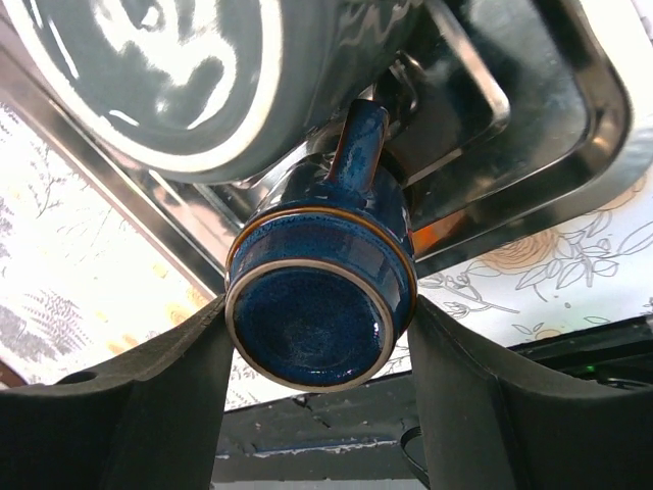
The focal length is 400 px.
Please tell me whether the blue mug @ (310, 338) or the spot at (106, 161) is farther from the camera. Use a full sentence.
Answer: Of the blue mug @ (310, 338) and the spot at (106, 161), the camera is farther from the spot at (106, 161).
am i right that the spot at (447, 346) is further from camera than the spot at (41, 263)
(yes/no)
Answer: no
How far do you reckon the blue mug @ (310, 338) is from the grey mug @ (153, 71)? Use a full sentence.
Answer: The vector from the blue mug @ (310, 338) to the grey mug @ (153, 71) has a length of 8.1 cm.
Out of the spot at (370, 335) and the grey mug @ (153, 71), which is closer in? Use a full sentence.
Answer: In the depth comparison of the spot at (370, 335) and the grey mug @ (153, 71), the closer one is the grey mug @ (153, 71).
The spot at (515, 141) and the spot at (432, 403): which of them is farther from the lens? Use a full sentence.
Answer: Ranking the spot at (515, 141) and the spot at (432, 403) by depth, the farther comes out as the spot at (515, 141).
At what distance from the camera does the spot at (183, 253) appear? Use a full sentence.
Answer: The camera depth at the spot at (183, 253) is 26.4 cm.
